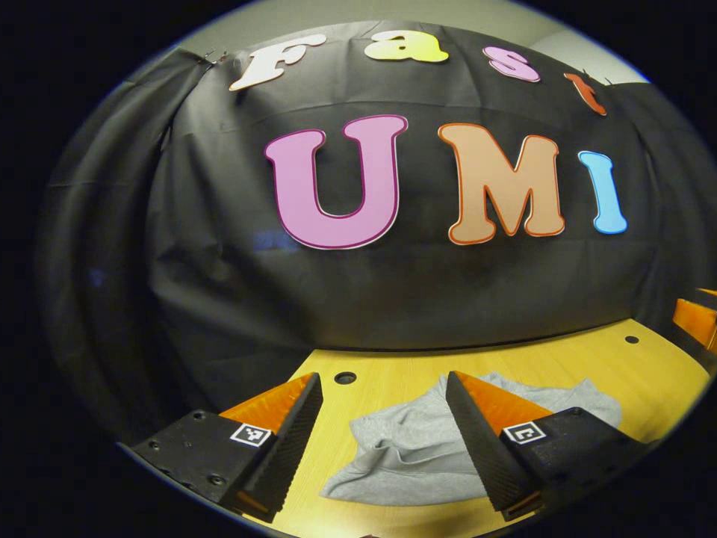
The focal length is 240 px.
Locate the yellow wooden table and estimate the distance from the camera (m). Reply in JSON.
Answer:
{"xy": [564, 366], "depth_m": 0.349}

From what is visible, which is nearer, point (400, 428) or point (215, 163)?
point (400, 428)

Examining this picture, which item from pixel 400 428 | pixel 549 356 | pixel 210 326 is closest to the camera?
pixel 400 428

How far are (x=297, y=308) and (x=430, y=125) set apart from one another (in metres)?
0.528

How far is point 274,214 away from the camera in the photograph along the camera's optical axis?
474 mm

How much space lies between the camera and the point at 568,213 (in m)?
0.361

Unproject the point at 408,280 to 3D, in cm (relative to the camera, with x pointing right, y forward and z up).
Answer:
(10.0, 47.6, -2.7)

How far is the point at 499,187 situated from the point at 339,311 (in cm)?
44.9

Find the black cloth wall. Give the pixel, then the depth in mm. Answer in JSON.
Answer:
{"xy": [385, 299], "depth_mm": 496}

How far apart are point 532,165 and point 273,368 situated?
2.690ft

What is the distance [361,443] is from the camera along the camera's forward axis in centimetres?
28.8

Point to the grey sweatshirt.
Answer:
[422,452]

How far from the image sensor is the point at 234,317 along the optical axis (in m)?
0.534

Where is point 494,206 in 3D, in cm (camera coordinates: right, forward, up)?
(26.4, 40.3, 14.2)

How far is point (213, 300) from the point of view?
1.718 feet

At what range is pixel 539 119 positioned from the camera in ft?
1.005

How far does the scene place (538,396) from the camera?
283 mm

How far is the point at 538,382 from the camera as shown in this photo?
33.9 cm

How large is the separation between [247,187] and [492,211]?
1.711 feet
